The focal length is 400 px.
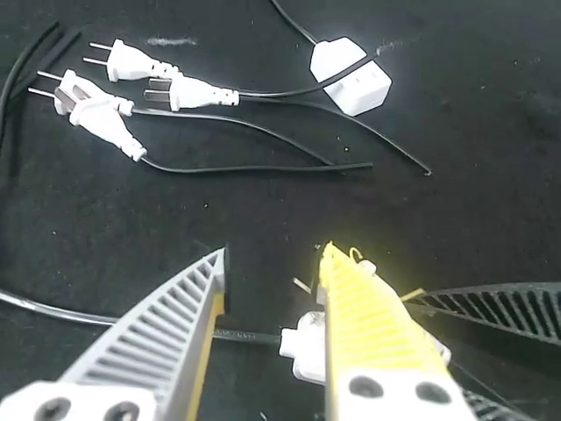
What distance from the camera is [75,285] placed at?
18.4 cm

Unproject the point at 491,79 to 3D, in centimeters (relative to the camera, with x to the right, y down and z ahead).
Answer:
(15.7, -8.8, 28.5)

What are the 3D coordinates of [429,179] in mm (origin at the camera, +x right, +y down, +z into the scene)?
(94, -14, 238)

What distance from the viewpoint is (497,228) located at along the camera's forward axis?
22.7 cm

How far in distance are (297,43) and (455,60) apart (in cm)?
11.6

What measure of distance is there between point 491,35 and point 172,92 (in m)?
0.25

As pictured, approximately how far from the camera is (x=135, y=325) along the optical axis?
0.08 meters

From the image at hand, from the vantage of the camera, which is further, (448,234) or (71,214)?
(448,234)

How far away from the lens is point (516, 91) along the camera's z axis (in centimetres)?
28.2

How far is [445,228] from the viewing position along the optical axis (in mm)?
223

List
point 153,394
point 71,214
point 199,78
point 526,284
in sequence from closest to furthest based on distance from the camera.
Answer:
1. point 153,394
2. point 526,284
3. point 71,214
4. point 199,78

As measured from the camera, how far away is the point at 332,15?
11.71 inches

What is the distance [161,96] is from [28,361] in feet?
0.48

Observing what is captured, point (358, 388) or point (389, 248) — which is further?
point (389, 248)

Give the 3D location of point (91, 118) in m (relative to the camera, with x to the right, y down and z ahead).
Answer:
(-0.094, -0.045, 0.211)

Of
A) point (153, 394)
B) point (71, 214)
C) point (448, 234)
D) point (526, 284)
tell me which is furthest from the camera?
point (448, 234)

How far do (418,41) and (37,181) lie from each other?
268mm

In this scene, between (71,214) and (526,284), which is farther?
(71,214)

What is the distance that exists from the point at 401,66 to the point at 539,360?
22.4 cm

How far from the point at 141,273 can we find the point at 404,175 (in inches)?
6.15

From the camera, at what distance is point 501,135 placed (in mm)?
261

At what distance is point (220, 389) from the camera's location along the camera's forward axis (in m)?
0.17

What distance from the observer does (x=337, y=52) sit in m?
0.25
